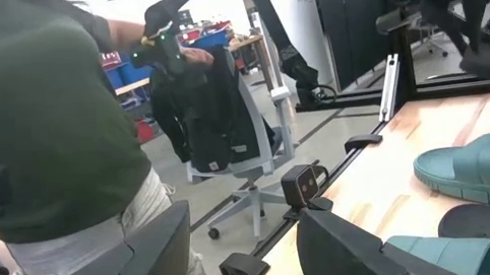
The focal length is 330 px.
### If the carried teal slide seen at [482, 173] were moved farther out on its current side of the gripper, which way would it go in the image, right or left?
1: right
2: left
1

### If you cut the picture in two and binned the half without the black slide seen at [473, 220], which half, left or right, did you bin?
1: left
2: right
1

